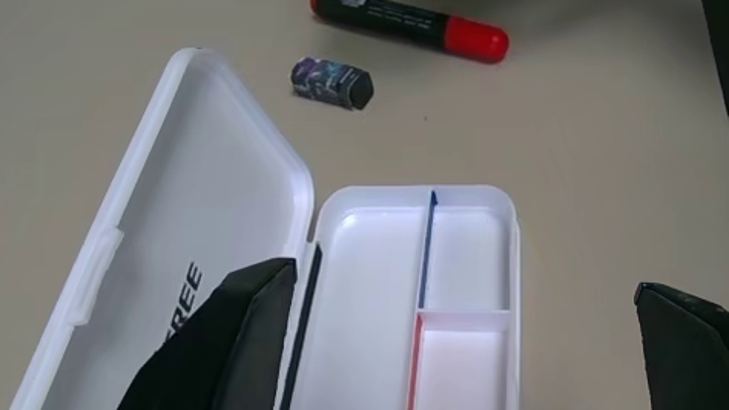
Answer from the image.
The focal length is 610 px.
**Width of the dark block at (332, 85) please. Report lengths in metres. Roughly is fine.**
Around 0.02 m, I'd say.

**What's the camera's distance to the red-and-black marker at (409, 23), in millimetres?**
The red-and-black marker at (409, 23) sits about 329 mm away.

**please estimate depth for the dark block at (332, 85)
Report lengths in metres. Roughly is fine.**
Somewhere near 0.31 m.

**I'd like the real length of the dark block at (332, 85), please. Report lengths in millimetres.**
It's 44 mm long.

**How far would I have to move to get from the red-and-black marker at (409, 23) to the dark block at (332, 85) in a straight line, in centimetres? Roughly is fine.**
Somewhere around 6 cm.

